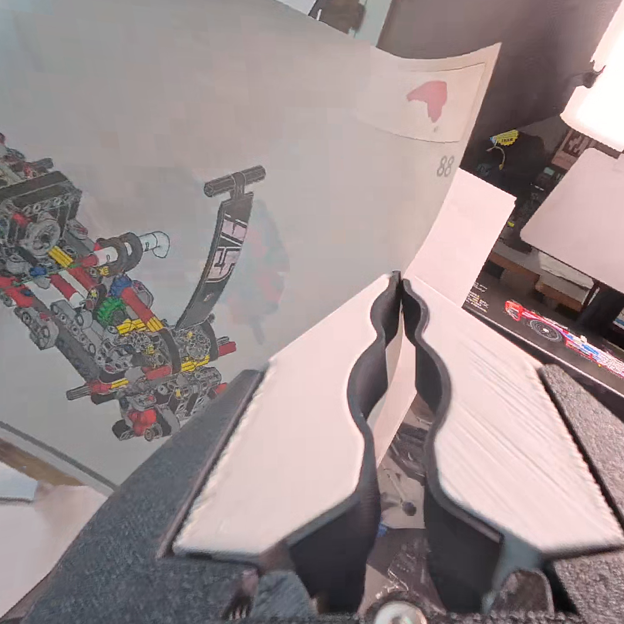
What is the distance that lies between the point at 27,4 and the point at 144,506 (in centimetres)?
22.0

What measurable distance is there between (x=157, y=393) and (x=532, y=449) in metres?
0.159

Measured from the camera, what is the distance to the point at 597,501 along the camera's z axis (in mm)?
62

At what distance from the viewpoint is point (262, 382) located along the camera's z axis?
96 mm

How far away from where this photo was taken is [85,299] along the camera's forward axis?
0.676 ft

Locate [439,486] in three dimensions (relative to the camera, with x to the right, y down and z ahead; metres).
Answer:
(0.020, 0.027, 0.069)

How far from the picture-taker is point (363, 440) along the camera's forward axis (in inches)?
3.08

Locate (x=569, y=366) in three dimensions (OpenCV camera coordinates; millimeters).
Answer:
(148, 32, 245)

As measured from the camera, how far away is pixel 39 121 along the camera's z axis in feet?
0.688

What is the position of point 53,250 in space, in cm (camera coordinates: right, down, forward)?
(-9.6, -2.2, 20.8)

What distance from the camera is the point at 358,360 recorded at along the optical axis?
0.320ft

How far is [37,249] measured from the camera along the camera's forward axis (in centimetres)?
21.0

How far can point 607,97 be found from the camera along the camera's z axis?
8.83 inches

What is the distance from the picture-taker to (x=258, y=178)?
188 millimetres
